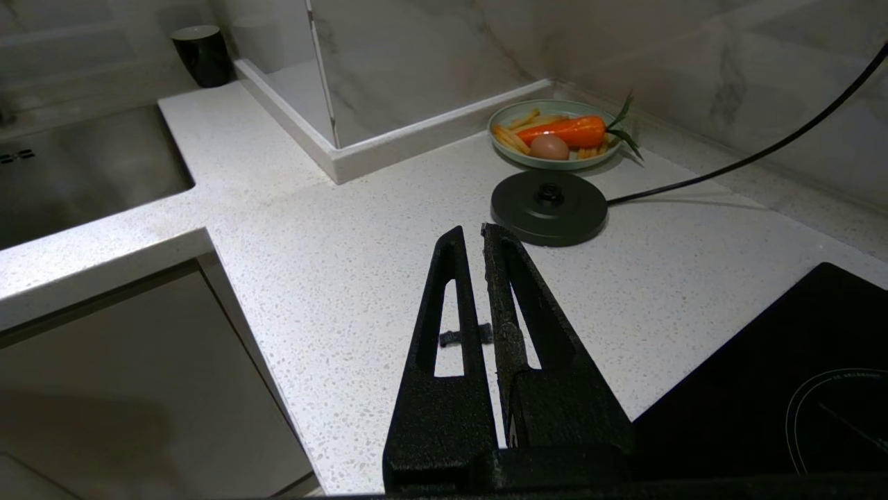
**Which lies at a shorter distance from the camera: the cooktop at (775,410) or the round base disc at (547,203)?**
The cooktop

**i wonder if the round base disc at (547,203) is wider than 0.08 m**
Yes

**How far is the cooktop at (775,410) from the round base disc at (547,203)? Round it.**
0.30 m

